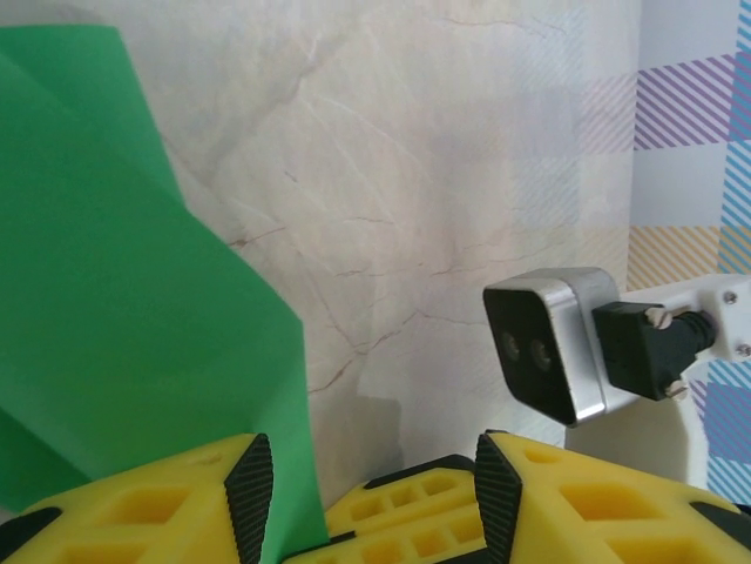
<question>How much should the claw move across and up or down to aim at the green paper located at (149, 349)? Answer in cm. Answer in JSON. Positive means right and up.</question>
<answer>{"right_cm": -4, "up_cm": 3}</answer>
